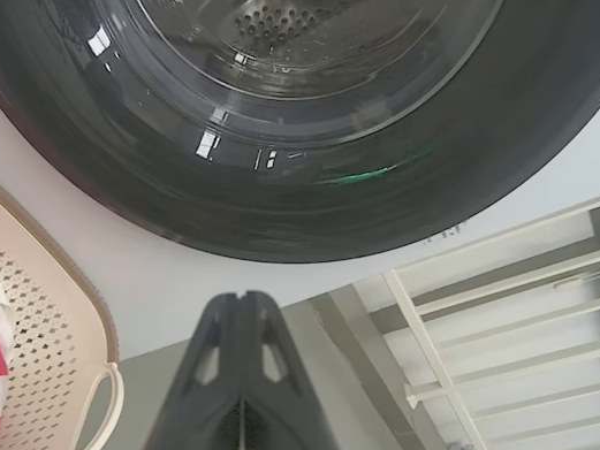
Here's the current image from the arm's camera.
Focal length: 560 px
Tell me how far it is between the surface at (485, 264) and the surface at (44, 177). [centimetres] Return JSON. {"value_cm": 158.7}
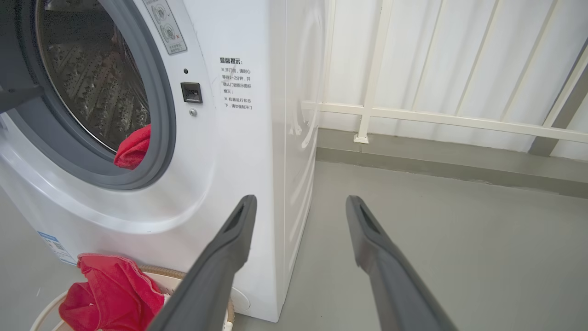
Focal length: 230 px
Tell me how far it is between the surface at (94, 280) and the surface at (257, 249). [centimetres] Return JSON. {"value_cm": 30.8}
